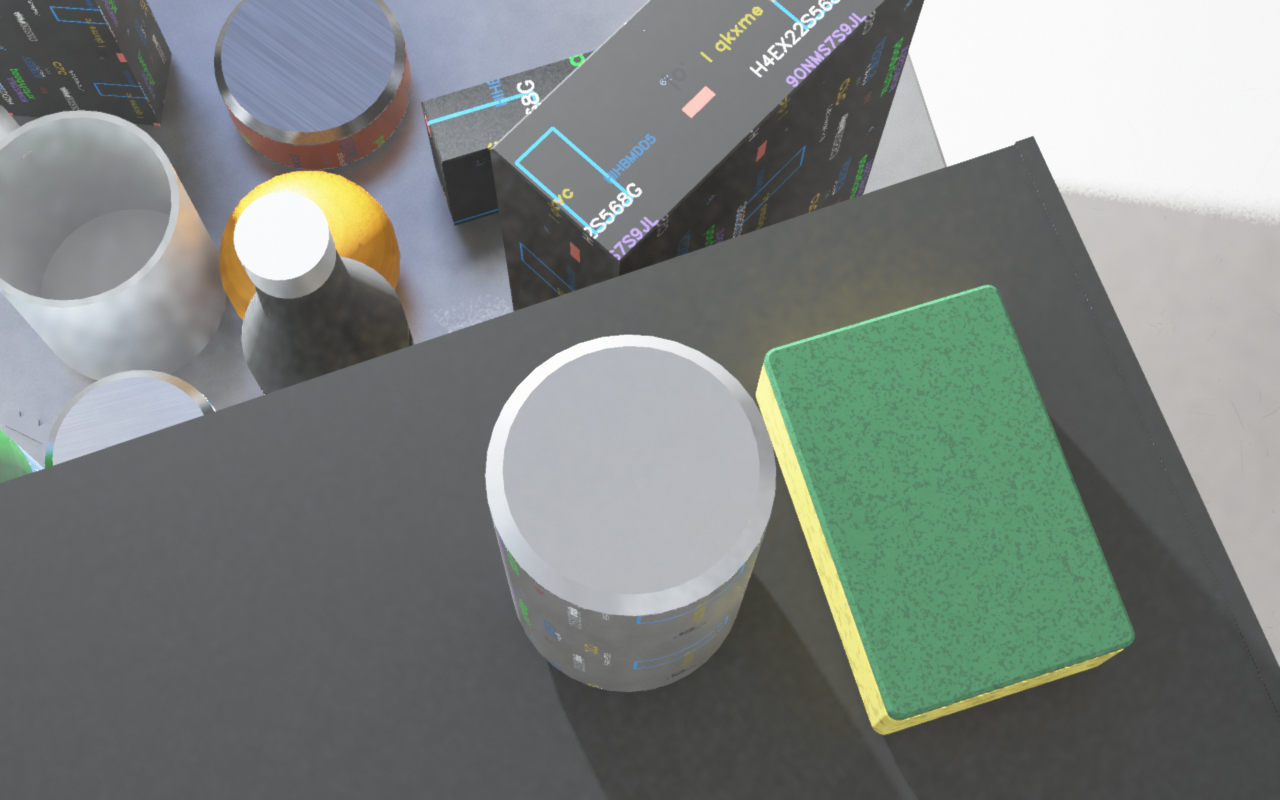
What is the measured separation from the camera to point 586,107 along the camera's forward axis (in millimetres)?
635

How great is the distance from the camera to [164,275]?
0.75 meters

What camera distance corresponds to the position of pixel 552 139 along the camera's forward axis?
2.072 feet

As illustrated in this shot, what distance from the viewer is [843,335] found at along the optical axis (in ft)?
1.73

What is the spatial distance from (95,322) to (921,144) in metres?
0.37

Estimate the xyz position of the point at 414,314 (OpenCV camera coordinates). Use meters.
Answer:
(-0.100, -0.038, 0.839)

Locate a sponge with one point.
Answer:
(939, 509)

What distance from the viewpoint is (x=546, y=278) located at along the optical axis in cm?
70.3

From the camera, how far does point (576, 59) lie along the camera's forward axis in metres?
0.80

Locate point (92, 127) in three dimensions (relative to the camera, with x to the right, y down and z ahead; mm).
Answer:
(-222, -110, 767)

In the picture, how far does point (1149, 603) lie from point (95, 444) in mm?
379

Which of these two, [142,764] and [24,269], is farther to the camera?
[24,269]

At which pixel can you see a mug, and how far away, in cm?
(97, 239), 84.3 cm

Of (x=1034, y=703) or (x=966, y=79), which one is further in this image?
(x=966, y=79)

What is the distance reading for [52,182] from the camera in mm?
800

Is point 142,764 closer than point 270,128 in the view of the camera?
Yes

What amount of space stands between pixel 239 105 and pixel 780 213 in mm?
250

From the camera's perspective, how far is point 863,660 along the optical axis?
1.679ft

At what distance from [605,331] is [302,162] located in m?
0.33
